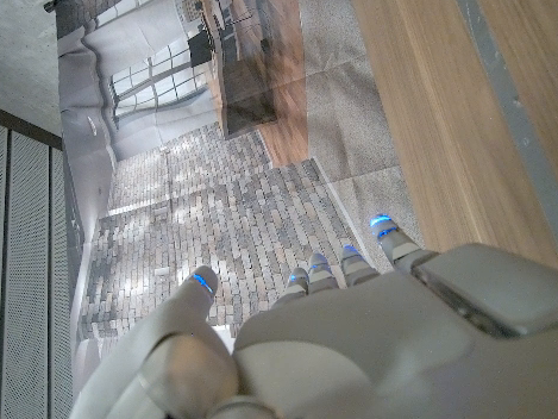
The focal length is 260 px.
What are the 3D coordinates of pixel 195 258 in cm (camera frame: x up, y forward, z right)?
(-10.0, 55.9, -18.5)

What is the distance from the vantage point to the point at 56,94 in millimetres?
1189

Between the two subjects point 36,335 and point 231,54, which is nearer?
point 231,54

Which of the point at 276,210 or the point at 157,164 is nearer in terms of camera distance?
the point at 276,210

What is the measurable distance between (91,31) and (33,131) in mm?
946

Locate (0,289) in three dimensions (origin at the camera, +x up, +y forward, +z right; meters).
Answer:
(-0.315, 0.996, -1.194)

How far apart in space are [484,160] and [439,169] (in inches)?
3.62

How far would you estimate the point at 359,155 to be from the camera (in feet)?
1.663

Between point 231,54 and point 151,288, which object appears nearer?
point 151,288

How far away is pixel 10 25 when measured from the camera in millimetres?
880

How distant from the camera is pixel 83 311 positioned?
60.9 centimetres

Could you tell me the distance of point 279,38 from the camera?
0.594 metres

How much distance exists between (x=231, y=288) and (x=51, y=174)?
57.22 inches

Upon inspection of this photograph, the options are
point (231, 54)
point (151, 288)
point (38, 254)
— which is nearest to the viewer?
point (151, 288)

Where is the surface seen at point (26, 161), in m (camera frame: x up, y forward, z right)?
(0.228, 1.238, -1.297)

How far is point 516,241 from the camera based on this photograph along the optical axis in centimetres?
21.9

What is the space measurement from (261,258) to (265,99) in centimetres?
31.1

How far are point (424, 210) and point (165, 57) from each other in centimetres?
67.2

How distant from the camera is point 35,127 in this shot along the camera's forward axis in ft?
4.319

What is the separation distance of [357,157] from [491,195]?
28.2 cm

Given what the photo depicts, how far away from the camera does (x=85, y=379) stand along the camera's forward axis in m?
0.579

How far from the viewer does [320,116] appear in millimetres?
540

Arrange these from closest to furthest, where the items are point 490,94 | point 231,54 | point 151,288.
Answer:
point 490,94 < point 151,288 < point 231,54
